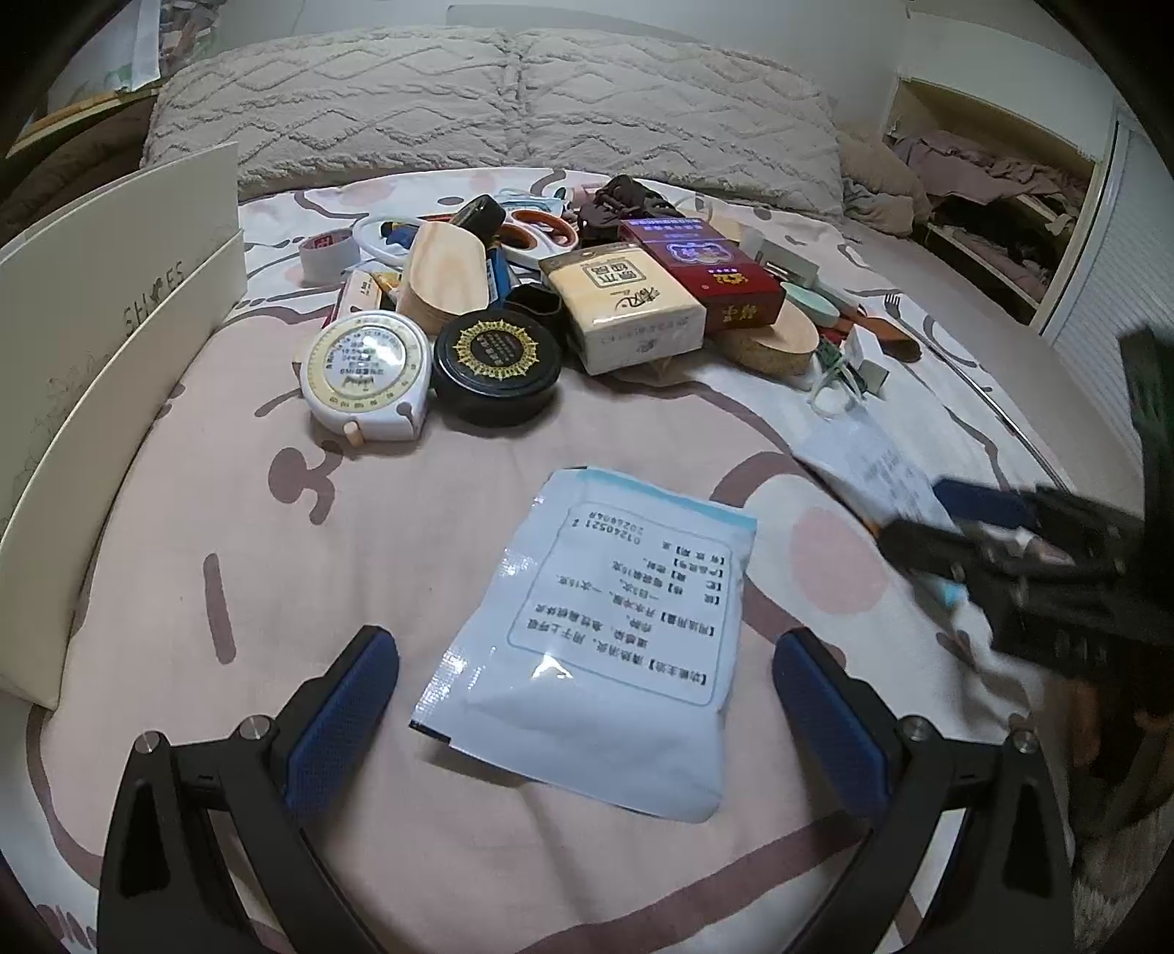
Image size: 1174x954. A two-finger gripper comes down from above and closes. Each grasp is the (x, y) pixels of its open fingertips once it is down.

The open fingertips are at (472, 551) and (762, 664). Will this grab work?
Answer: Yes

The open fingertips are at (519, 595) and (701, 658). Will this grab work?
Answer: No

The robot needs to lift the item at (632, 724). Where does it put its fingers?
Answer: [[467, 556], [765, 649]]

